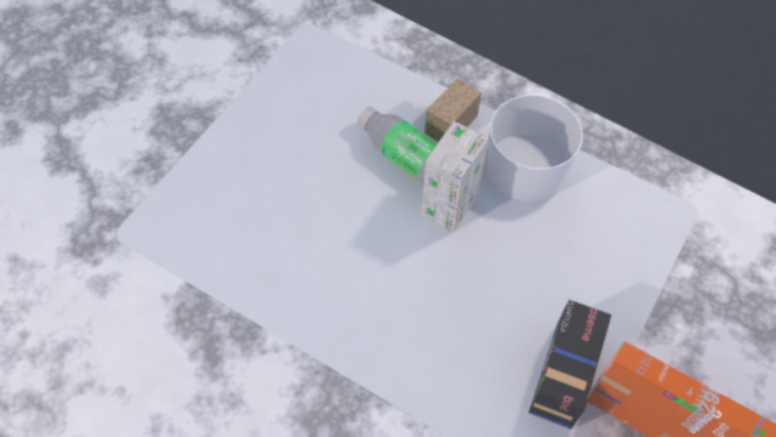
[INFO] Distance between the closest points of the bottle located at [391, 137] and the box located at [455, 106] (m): 0.021
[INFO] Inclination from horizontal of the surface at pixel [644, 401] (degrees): 90
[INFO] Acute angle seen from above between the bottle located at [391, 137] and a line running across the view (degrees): 42
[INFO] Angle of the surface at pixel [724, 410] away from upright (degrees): 90
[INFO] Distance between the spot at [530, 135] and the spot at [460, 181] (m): 0.211
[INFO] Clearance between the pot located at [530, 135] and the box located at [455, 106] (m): 0.043
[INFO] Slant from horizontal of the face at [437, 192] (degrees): 90
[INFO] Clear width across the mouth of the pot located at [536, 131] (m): 0.109
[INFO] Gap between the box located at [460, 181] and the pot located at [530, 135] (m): 0.021
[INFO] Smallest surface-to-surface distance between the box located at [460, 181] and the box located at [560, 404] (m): 0.167
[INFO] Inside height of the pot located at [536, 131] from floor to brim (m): 0.074
